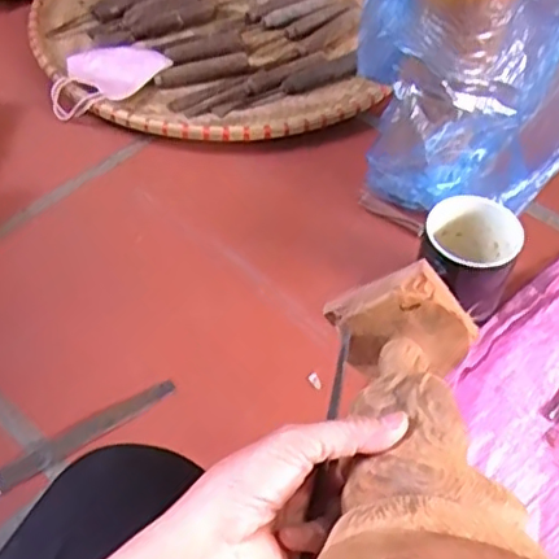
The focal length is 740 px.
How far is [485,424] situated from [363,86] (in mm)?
464

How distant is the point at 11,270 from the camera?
703mm

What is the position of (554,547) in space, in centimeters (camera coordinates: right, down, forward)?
(20.3, 19.8, 55.7)

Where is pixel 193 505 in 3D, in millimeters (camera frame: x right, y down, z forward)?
(-41, 108, 357)

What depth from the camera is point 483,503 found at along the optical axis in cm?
35.6

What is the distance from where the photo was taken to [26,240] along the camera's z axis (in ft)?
2.363

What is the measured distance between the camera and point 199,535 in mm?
348

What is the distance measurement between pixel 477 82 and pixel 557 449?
1.041 feet

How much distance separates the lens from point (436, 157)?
0.699m

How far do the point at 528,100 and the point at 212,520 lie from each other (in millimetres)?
541

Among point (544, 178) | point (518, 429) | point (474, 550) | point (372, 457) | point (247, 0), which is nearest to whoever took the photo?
point (474, 550)

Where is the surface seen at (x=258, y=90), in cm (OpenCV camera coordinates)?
(-2.5, -22.8, 88.4)

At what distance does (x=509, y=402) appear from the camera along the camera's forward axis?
62.0 cm

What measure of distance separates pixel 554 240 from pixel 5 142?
0.596m

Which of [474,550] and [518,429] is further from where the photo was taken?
[518,429]

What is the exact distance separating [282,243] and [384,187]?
4.70 inches

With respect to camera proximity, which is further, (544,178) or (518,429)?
(544,178)

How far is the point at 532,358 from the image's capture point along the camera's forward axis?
647 millimetres

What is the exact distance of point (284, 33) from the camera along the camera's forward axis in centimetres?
95.5

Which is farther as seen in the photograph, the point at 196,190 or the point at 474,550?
the point at 196,190

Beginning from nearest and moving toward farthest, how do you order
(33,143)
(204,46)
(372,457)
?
(372,457) < (33,143) < (204,46)

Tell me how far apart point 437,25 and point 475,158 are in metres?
0.162

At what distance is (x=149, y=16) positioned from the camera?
0.972 meters
